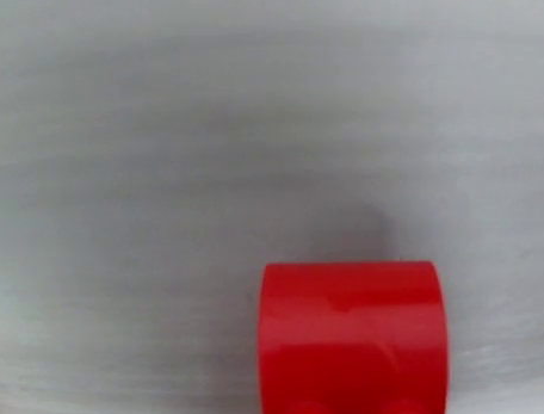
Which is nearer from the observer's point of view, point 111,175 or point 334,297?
point 334,297

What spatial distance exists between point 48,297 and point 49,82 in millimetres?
46

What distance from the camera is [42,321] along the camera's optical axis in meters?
0.10

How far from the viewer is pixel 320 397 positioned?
2.90 inches

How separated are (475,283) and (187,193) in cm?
6.2

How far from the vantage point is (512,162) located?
0.10 metres

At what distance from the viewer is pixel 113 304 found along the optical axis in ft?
0.34

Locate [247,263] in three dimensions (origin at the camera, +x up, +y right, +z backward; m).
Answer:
(-0.011, -0.005, -0.100)

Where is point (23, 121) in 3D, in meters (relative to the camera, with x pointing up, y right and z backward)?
(0.019, -0.055, -0.098)

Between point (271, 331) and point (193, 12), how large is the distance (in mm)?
62

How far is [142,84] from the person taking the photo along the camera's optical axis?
96mm

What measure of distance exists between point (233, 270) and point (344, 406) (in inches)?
1.49

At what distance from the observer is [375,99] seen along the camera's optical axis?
0.312ft

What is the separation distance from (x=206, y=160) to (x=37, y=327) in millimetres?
56

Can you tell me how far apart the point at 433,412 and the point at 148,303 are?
0.200 ft

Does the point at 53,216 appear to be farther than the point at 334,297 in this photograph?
Yes

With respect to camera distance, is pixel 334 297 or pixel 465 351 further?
pixel 465 351

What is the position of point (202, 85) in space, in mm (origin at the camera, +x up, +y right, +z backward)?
(24, -14, -96)

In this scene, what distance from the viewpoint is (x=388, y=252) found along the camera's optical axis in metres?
0.10

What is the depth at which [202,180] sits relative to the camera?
9.9 centimetres

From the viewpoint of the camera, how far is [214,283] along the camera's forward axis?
0.10 m
